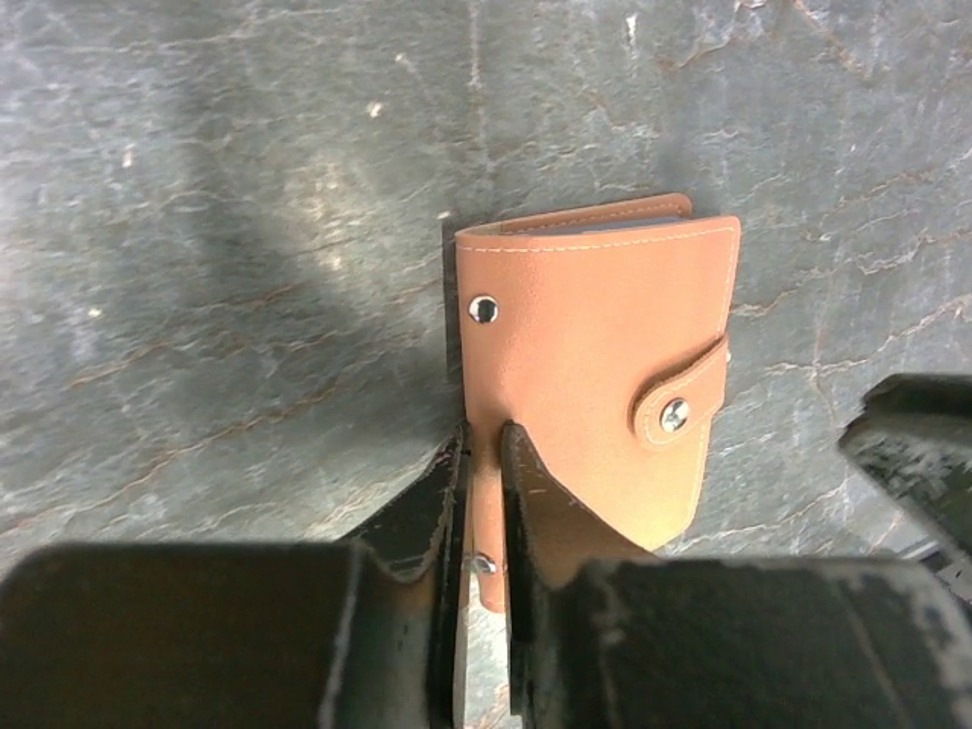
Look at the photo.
Input: From the wrist camera's view, if the gripper slides right, is it moving away from or toward the metal snap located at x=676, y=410?
Output: Toward.
Input: If a tag for the gripper must sit beside it facing the metal snap, should it go on the gripper's right or left side?
Output: Right.
